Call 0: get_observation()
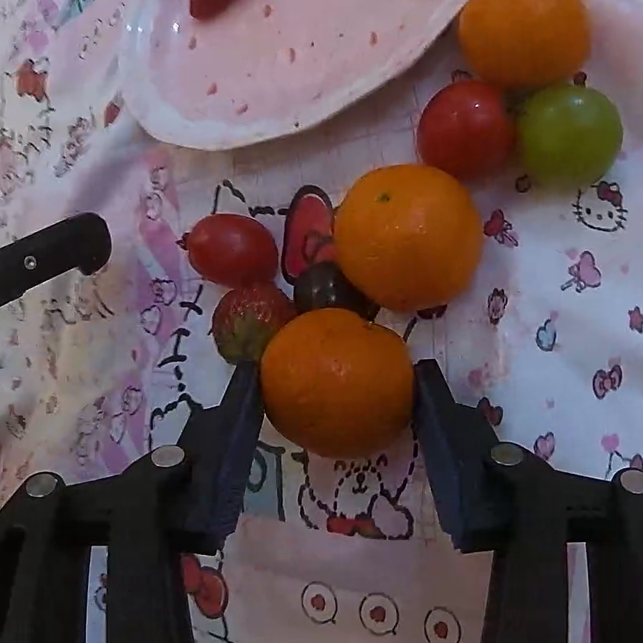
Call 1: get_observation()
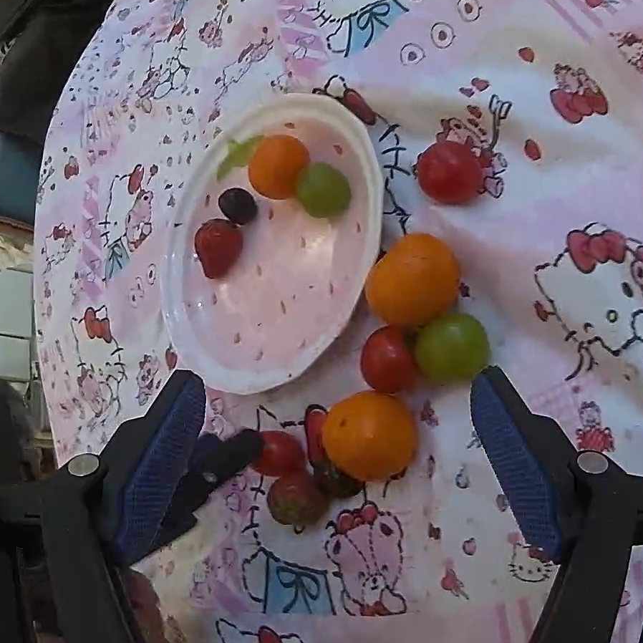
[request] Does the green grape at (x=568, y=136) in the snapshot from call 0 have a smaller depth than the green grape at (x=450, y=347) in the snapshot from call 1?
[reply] yes
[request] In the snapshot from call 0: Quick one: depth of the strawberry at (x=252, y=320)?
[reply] 5 inches
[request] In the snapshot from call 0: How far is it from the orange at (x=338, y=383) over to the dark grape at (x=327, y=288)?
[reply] 2 inches
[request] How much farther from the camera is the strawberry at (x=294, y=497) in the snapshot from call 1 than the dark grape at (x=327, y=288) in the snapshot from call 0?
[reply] 2 inches
